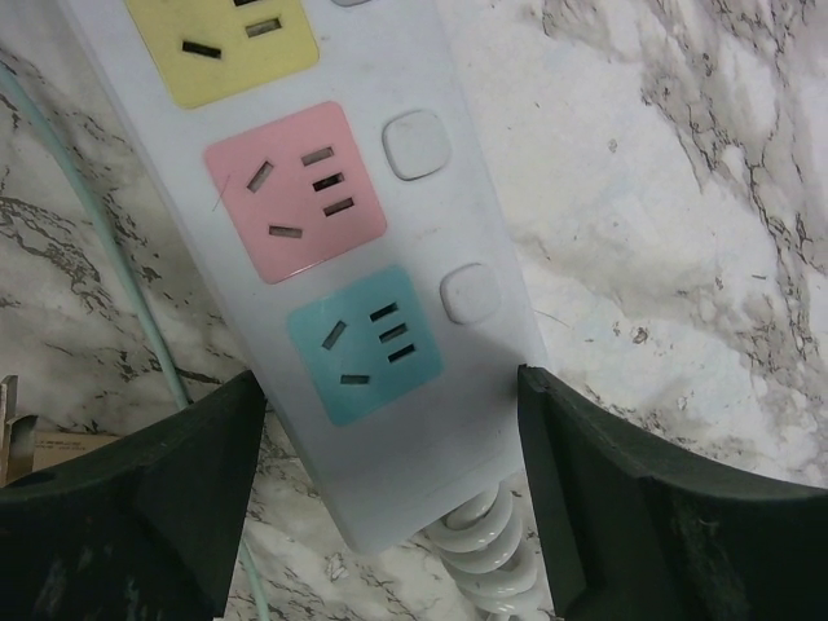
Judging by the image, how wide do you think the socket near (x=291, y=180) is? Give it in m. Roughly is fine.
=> 0.03
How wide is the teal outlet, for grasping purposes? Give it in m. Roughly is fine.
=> 0.03
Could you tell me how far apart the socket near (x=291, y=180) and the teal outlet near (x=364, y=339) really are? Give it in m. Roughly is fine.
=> 0.04
